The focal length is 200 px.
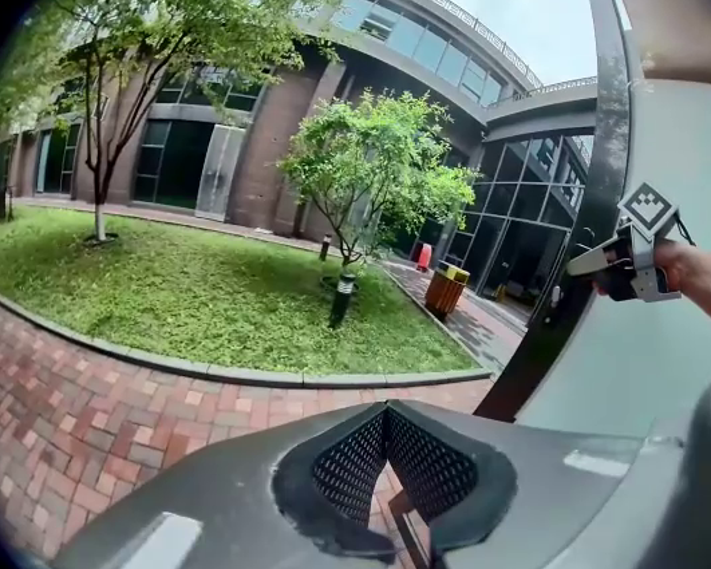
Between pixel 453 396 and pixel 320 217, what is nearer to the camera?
pixel 453 396

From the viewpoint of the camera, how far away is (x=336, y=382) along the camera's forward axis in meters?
1.25

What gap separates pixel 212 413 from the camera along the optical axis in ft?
2.76

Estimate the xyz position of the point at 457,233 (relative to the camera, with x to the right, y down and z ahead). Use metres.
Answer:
(3.293, -1.706, 5.993)

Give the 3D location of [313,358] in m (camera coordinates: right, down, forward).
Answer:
(-0.315, 0.543, 1.441)

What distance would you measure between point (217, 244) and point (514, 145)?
7.73 metres

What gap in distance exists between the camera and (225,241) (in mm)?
3487

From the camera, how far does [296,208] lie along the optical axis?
5.29m

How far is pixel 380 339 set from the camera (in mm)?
1925

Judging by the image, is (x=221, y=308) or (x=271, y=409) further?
(x=221, y=308)

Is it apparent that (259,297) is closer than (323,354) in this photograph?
No

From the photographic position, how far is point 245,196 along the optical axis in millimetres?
5062

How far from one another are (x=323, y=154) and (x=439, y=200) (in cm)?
141.0

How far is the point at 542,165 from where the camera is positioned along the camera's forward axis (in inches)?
133.20

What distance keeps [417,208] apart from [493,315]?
3291 millimetres

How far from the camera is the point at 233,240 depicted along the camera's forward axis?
3.73 meters

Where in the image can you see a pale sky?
(526, 3)

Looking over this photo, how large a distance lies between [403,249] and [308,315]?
17.626ft

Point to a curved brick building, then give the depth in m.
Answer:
(269, 137), 4.611 m
